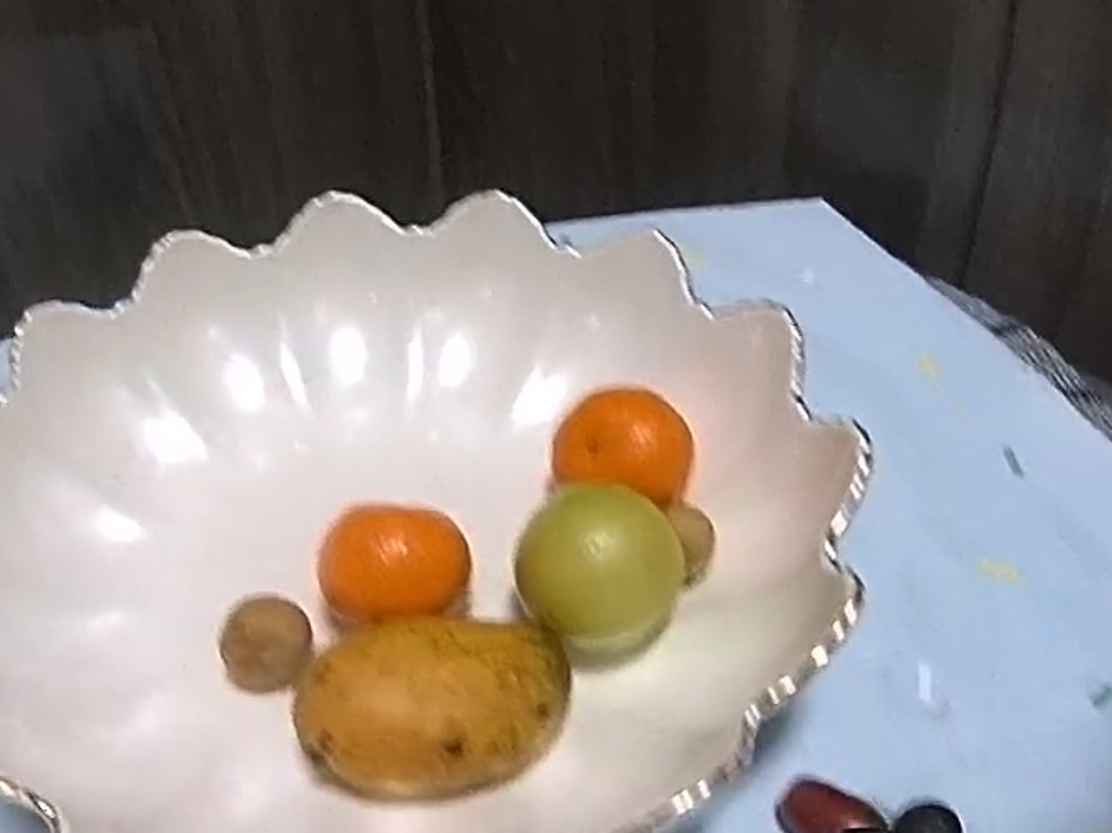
Which object, the bowl at (167, 450) or the green fruit at (595, 556), has more distance to the camera? -> the bowl
Would a 7.4 cm slot accommodate the green fruit at (595, 556) widthwise? Answer yes or no. -> yes
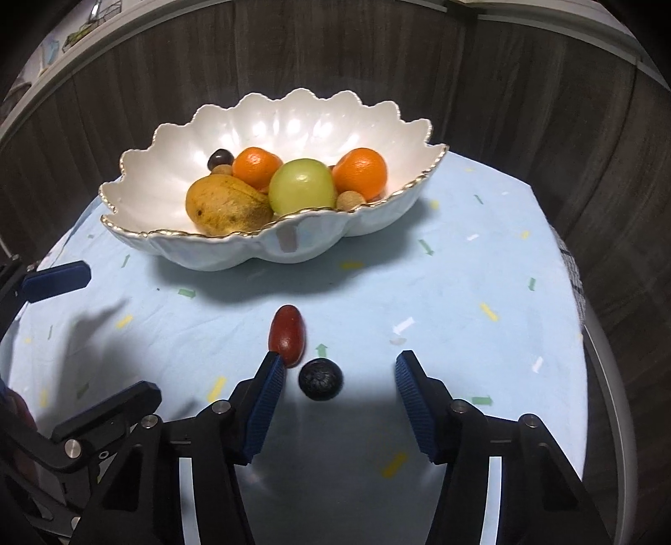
Which object, the small round black fruit at (320, 377) or the white scalloped bowl, has more distance to the camera? -> the white scalloped bowl
